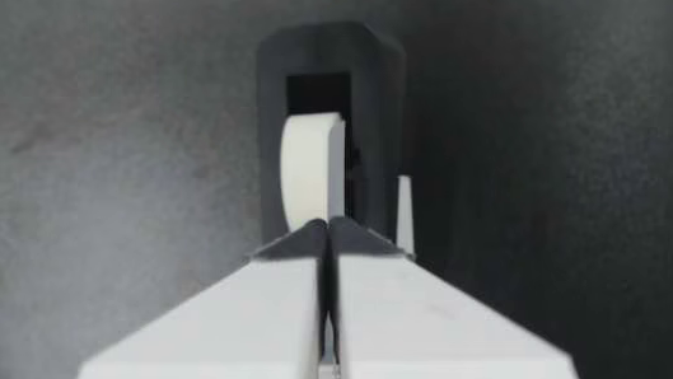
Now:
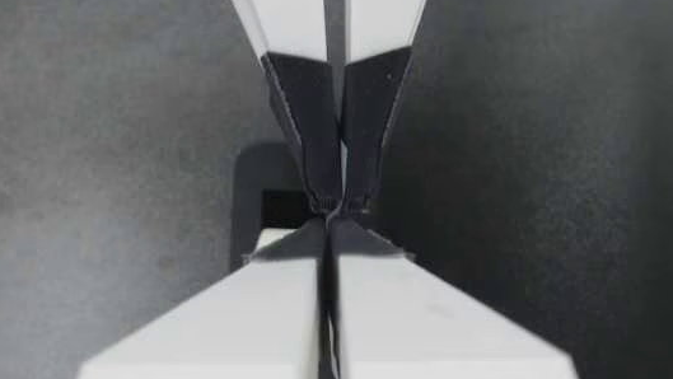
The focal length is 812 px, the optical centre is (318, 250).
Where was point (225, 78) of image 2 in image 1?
out of view
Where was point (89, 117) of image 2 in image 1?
[116, 40]
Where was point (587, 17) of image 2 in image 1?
out of view
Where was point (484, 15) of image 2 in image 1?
out of view
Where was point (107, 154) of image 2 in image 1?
[136, 74]
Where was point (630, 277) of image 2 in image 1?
out of view
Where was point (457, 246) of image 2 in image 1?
[492, 126]
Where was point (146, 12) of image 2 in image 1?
out of view
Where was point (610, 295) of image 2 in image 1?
[655, 159]
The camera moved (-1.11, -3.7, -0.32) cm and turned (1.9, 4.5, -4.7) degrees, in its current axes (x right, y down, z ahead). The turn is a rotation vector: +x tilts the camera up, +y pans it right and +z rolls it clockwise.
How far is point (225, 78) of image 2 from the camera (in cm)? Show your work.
Match in image 1: out of view, so can't triangulate
Estimated depth ≈ 42.5 cm
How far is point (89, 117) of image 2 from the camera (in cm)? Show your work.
Match in image 1: (116, 40)
Lens distortion: small
With the camera's turn undone = (116, 40) rotated by (-1.9, -4.5, 4.7) degrees = (66, 46)
Shift in y = 46 − 117 = -71 px
Pixels from centre = 46 − 250 = -204 px
Depth = (focal length × move down − pixels from centre × move ahead) / shift = (812 × (-3.7) − (-204) × (-0.32)) / (-71) = (-3004.4 − 65.28) / (-71) = -3069.68 / (-71) = 43.2 cm
